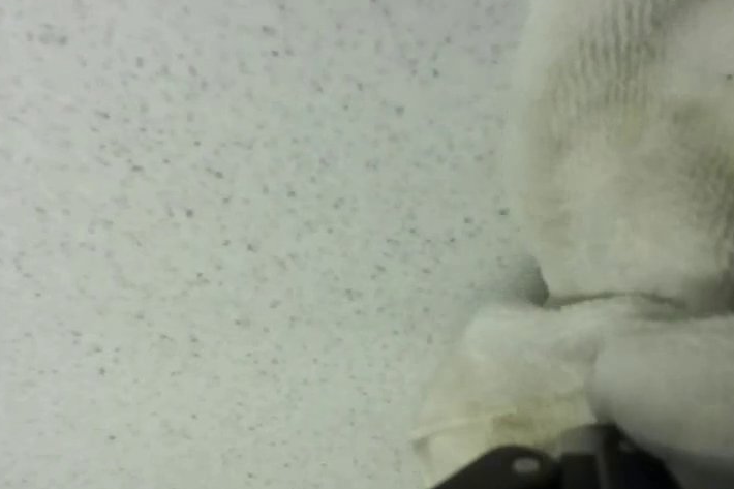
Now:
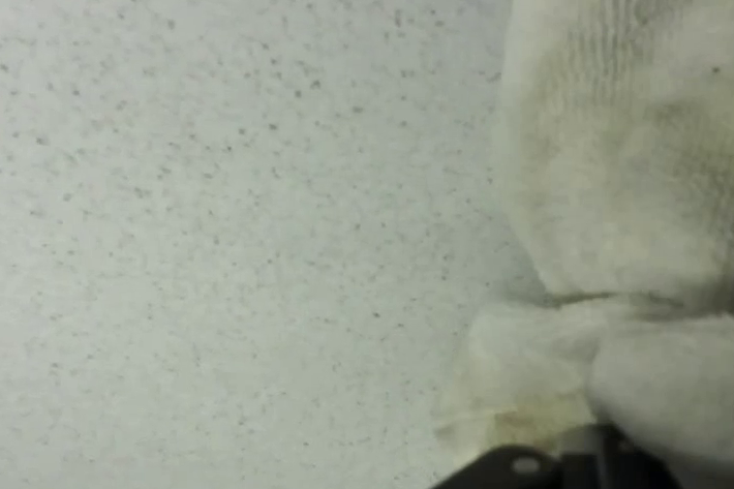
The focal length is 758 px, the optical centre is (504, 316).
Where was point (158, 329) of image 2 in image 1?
[361, 436]
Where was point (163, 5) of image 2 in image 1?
[393, 97]
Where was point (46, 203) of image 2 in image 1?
[254, 314]
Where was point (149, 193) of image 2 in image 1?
[362, 298]
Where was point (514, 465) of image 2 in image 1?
on the gripper
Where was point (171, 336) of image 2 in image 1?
[373, 443]
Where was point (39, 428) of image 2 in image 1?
out of view
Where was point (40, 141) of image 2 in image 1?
[253, 251]
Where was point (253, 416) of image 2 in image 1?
out of view
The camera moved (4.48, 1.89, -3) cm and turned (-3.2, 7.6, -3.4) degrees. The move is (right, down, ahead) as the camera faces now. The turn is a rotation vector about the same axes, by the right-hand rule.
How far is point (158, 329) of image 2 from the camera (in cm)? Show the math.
Same point in image 1: (361, 436)
Lens distortion: small
With the camera's turn undone = (361, 436) rotated by (3.2, -7.6, 3.4) degrees = (249, 384)
Disparity in x = 249 − 158 = 91 px
Pixels from centre = 249 − 504 = -255 px
Depth = (focal length × move right − pixels from centre × move ahead) ÷ disparity = (758 × 4.48 − (-255) × (-3)) ÷ 91 = (3395.84 − 765) ÷ 91 = 2630.84 ÷ 91 = 28.9 cm
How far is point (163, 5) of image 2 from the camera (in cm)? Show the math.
Same point in image 1: (393, 97)
Lens distortion: small
With the camera's turn undone = (393, 97) rotated by (3.2, -7.6, 3.4) degrees = (300, 34)
Disparity in x = 300 − 163 = 137 px
Pixels from centre = 300 − 504 = -204 px
Depth = (focal length × move right − pixels from centre × move ahead) ÷ disparity = (758 × 4.48 − (-204) × (-3)) ÷ 137 = (3395.84 − 612) ÷ 137 = 2783.84 ÷ 137 = 20.3 cm
